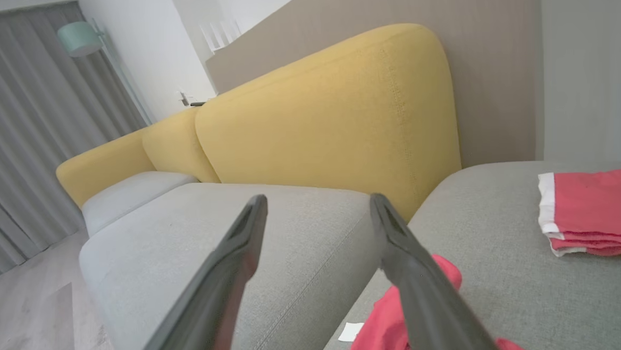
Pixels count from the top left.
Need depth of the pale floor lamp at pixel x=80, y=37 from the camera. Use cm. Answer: 216 cm
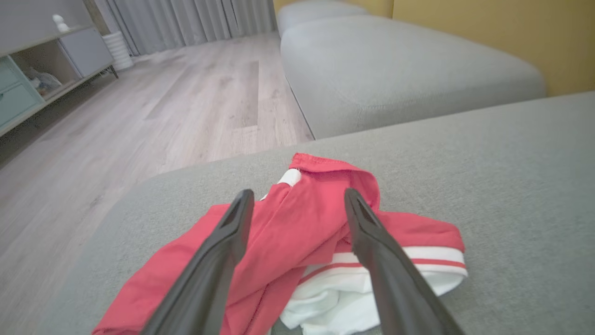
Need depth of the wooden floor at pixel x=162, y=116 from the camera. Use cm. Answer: 140 cm
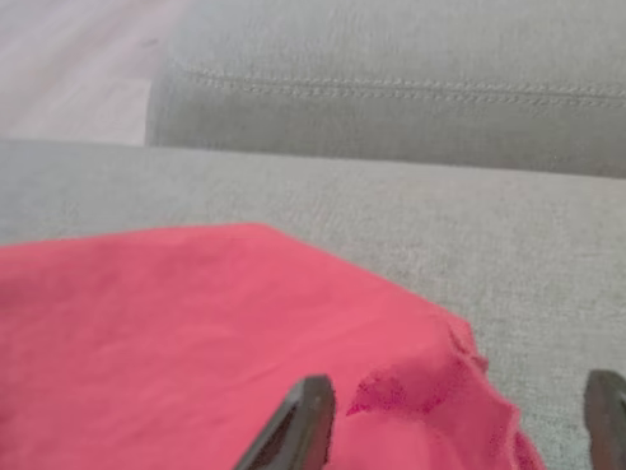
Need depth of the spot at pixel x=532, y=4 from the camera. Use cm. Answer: 44 cm
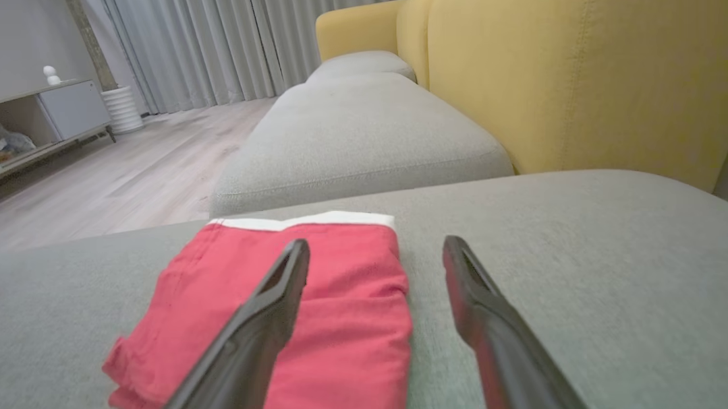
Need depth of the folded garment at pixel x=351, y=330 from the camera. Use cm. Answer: 17 cm
